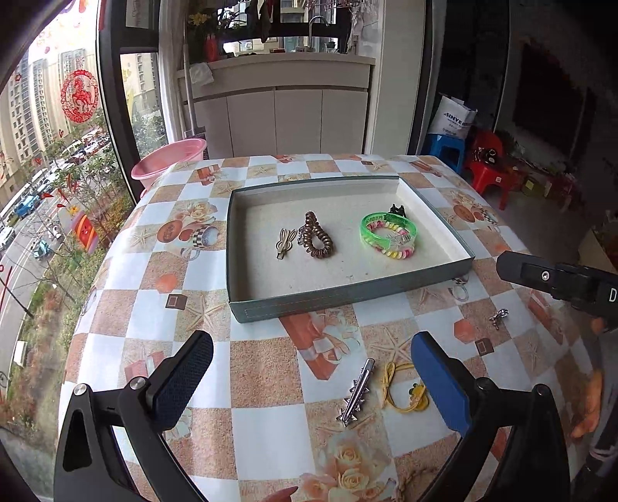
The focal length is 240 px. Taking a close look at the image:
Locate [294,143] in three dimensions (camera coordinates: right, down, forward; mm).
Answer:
(-111, -783, 1405)

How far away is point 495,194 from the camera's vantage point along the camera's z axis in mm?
1626

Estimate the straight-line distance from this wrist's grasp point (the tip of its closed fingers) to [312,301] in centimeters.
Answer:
9.1

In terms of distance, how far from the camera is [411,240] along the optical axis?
28.2 cm

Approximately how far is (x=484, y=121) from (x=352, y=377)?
95.90 inches

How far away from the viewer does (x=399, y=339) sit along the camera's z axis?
0.216 m

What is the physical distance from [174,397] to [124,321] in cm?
21.1

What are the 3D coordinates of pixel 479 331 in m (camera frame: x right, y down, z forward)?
(0.193, 0.077, 0.215)

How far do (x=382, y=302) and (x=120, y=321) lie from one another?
299mm

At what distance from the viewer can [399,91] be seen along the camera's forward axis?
1.059m

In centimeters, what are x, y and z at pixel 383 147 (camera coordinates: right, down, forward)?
(46.1, -74.7, 134.5)

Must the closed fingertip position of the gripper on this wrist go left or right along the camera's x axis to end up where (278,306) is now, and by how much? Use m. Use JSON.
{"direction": "left", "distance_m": 0.030}

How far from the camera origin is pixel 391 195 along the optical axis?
1.300 feet

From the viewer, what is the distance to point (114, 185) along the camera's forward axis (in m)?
0.820

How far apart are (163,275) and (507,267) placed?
1.105 feet

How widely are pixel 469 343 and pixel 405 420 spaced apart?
112 mm

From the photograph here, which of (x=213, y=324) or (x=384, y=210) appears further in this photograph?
(x=384, y=210)

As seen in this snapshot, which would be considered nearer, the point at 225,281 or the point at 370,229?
the point at 225,281

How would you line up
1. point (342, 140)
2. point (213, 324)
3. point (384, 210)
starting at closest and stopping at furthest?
point (213, 324) → point (384, 210) → point (342, 140)

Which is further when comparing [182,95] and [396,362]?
[182,95]

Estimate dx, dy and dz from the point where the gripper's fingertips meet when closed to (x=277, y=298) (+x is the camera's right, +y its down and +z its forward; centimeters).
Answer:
(-3.0, -0.5, 7.5)

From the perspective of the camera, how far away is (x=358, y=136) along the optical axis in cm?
139.8

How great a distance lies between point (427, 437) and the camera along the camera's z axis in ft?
0.481

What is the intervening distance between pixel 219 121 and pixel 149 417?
5.120 ft

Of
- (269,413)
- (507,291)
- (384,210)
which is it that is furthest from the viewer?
(384,210)

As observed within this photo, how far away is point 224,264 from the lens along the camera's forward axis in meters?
0.280

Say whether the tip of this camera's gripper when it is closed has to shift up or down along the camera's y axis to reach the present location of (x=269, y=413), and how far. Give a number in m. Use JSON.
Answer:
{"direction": "down", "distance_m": 0.088}
